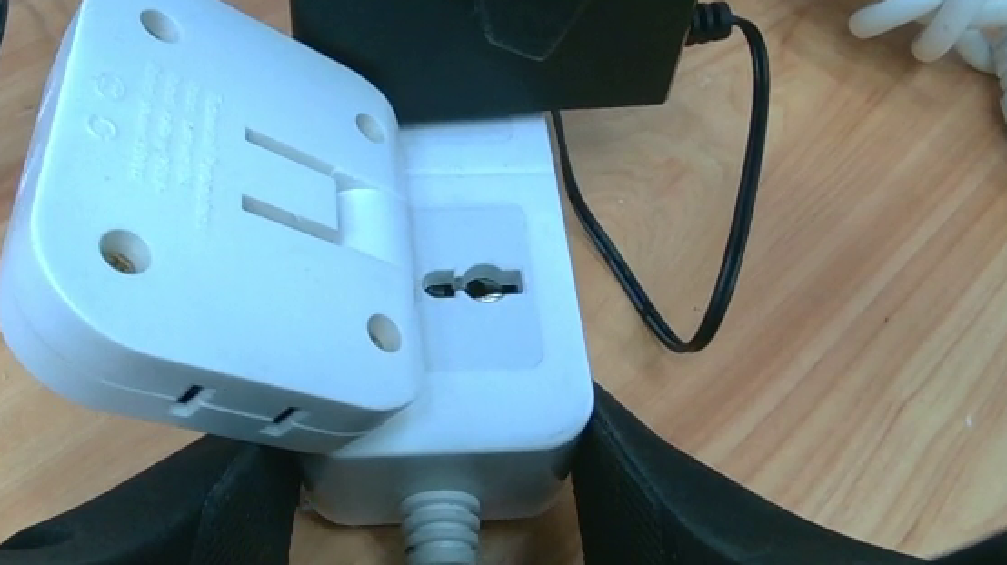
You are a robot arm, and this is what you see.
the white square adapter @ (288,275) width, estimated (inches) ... 3.3
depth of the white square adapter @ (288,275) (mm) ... 103
